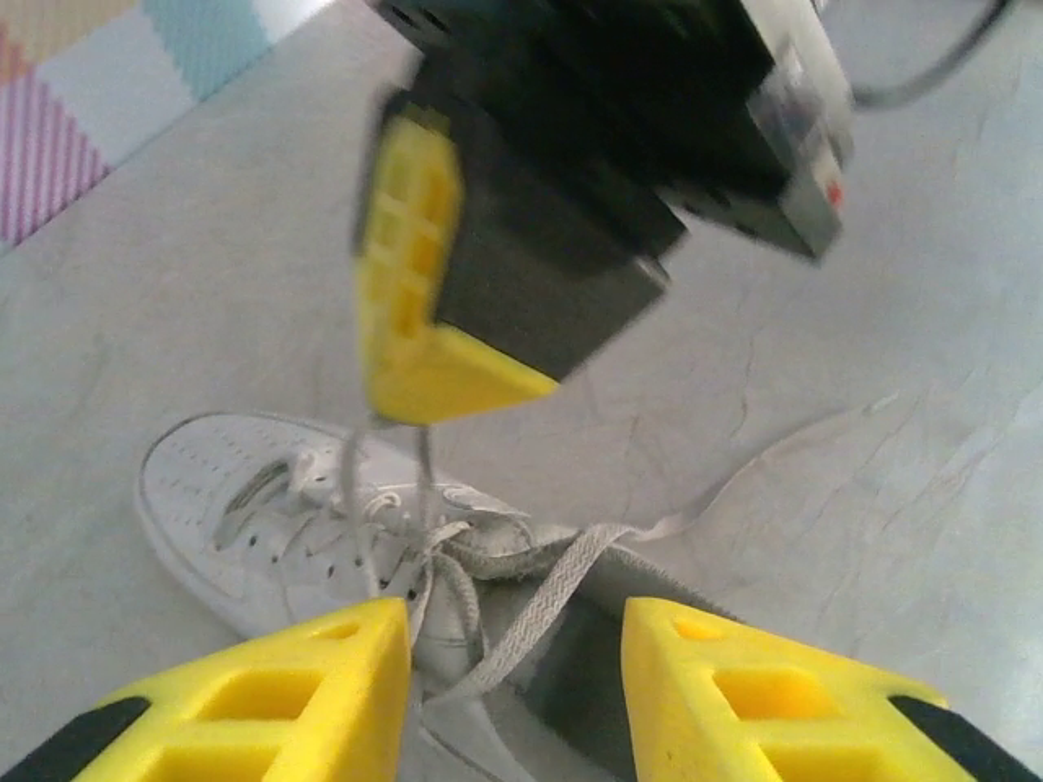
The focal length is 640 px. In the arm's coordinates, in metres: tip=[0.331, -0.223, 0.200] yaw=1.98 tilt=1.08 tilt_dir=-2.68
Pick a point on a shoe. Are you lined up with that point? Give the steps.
Shoe: at (245, 505)
Going straight down, the gripper lands at: (548, 727)
Offset right in the image ≈ -0.108 m
Offset up in the image ≈ 0.075 m
Image right, in the arm's axes = (cos(yaw), sin(yaw)) = (cos(1.98), sin(1.98)) = (-0.398, 0.917)
Image up, in the arm's axes = (-sin(yaw), cos(yaw)) = (-0.917, -0.398)
Move = offset right × image right + offset up × image up = -0.108 × (-0.398, 0.917) + 0.075 × (-0.917, -0.398) = (-0.026, -0.129) m
Goal = tip + move = (0.331, -0.223) + (-0.026, -0.129) = (0.305, -0.352) m
Length of the move = √((-0.026)² + (-0.129)²) = 0.132 m
Lined up (within 0.02 m)? 0.132 ≥ 0.02, so no
